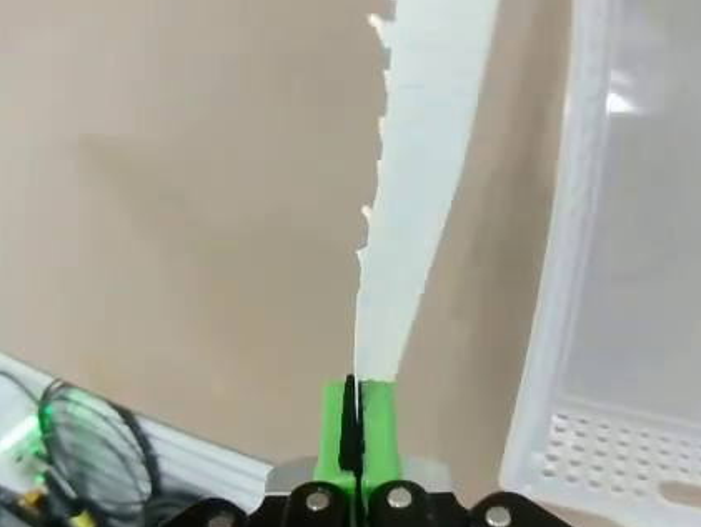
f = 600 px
> Not the pixel distance, the real one: how far is the spot at (553, 284) from the white basket near (571, 172)? Answer in a sentence.
The segment joining the spot at (553, 284) and the white basket near (571, 172) has a length of 4.8cm.
> distance the spot at (253, 432) and the spot at (117, 154)
Answer in a sentence.
Measured point to point, the spot at (253, 432) and the spot at (117, 154) are 23.0cm apart.
> Give the depth of the spot at (174, 307) relative to the camera. Tell me briefly.
The spot at (174, 307) is at a depth of 43.6cm.
> distance from camera to the white basket near (571, 172)? Answer in a sentence.
The range from the camera to the white basket near (571, 172) is 24.3cm.
> how far away is the spot at (174, 89) from the camera in this shot
Answer in a sentence.
The spot at (174, 89) has a depth from the camera of 37.4cm.
> Quick sanity check: the spot at (553, 284) more than 40cm out from the camera? Reply YES or NO.
NO
